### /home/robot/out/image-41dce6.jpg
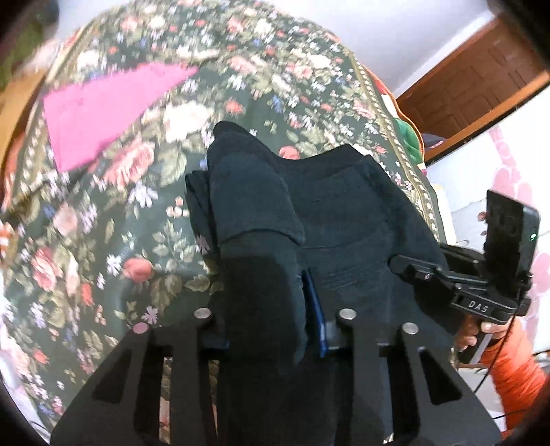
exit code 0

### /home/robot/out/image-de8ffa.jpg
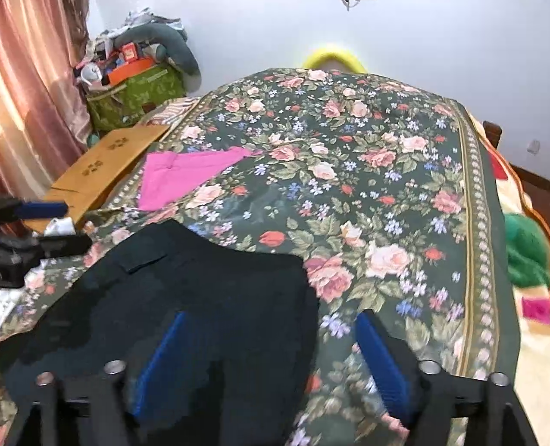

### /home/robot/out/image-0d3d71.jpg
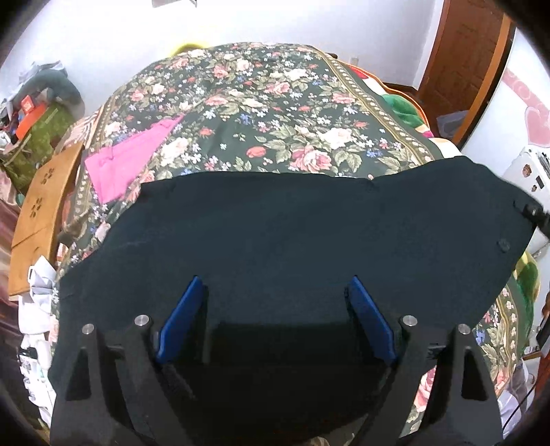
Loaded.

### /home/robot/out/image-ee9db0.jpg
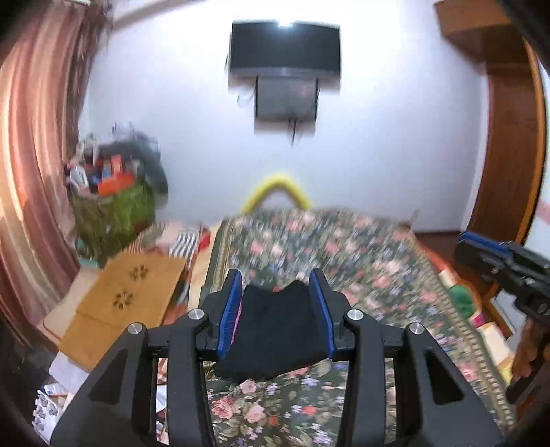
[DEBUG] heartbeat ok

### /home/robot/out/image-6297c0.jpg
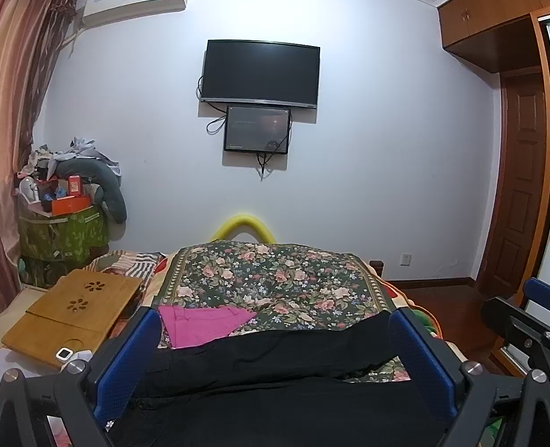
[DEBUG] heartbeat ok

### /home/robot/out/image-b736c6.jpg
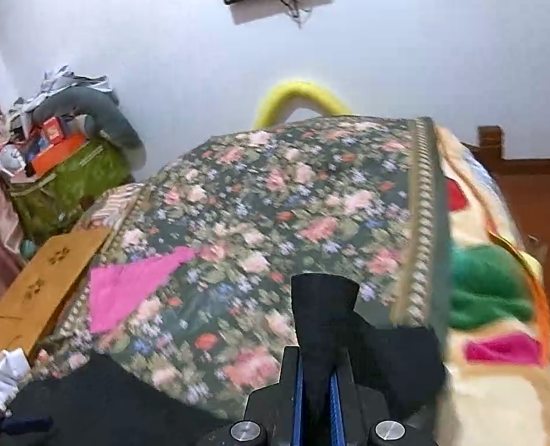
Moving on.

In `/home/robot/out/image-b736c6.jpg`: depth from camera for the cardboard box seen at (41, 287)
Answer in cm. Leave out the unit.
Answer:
86.0
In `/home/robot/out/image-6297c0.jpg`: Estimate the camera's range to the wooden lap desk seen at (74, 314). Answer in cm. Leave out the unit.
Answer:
63.9
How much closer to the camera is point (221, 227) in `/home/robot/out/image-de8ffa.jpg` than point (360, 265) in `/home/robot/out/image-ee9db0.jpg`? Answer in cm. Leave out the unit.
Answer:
30.9
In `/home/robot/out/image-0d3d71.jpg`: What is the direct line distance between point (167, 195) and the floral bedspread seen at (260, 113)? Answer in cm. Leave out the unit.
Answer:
22.4
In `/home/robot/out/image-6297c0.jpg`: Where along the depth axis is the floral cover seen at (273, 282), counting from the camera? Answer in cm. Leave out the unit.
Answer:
94.9
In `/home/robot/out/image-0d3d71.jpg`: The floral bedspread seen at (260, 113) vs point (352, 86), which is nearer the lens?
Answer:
floral bedspread seen at (260, 113)
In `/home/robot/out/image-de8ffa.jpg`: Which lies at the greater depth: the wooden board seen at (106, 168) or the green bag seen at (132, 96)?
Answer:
green bag
